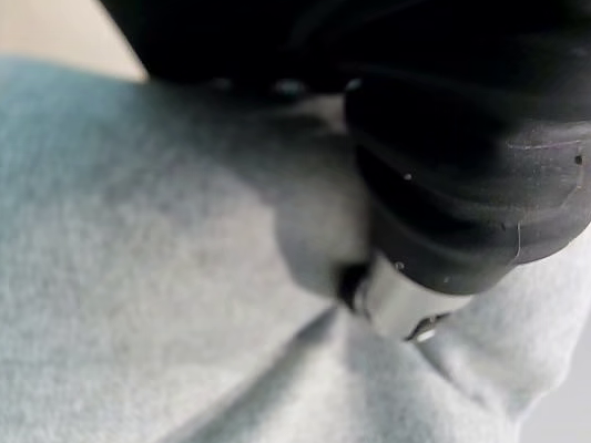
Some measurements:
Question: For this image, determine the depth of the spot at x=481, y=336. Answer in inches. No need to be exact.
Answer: 4 in.

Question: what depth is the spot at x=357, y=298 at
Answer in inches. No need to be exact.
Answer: 3 in.

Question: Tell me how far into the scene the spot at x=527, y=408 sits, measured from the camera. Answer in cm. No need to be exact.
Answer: 11 cm.

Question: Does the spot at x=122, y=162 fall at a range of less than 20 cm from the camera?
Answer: Yes.

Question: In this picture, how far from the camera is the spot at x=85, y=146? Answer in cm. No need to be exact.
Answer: 8 cm.

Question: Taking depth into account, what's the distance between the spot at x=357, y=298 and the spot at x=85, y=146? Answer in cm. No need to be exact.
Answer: 7 cm.

